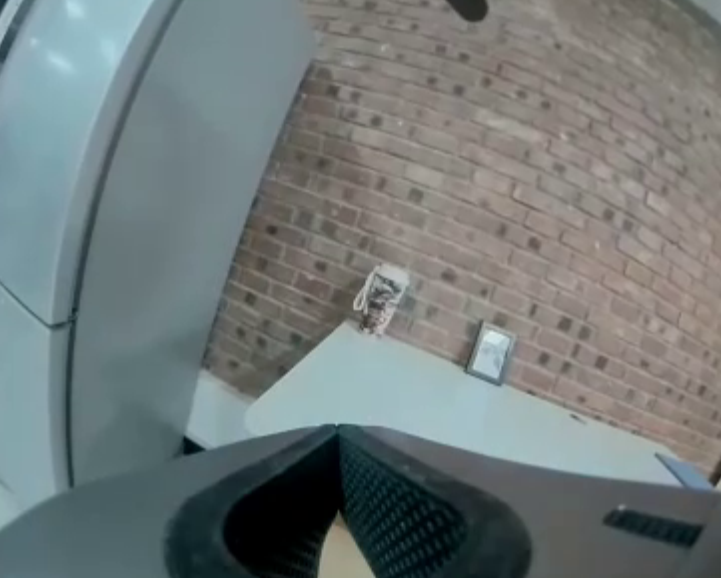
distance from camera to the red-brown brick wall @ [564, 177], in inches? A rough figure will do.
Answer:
Roughly 30 inches.
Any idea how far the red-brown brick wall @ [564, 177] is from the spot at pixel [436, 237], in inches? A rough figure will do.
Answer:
Roughly 16 inches.
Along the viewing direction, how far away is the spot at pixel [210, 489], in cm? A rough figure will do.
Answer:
Roughly 6 centimeters.
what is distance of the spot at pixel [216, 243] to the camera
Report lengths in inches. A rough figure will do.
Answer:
Roughly 28 inches.
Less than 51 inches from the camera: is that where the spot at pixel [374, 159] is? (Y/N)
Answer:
Y.
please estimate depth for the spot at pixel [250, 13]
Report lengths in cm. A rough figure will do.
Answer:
Roughly 43 centimeters.
